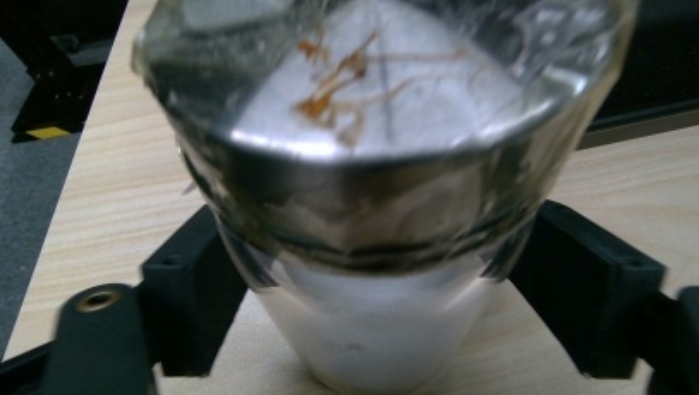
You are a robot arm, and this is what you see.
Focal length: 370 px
<question>Which one is closer to the lens, the surface at 452,380 or the surface at 643,332, in this image?</question>
<answer>the surface at 643,332</answer>
<question>What's the front-to-back distance from the surface at 157,174 to the surface at 47,196, relative to the camera in inches?</question>
<answer>33.5 inches</answer>
<question>Would you say the surface at 612,306 or the surface at 284,356 is farther from the camera?</question>
<answer>the surface at 284,356</answer>
<question>Measure how far the surface at 47,196 and the surface at 157,174 are from each other. I need it in inches.</question>
<answer>45.0 inches</answer>
<question>Under 3 inches from the camera, the surface at 691,213? (yes/no)</question>
<answer>no</answer>
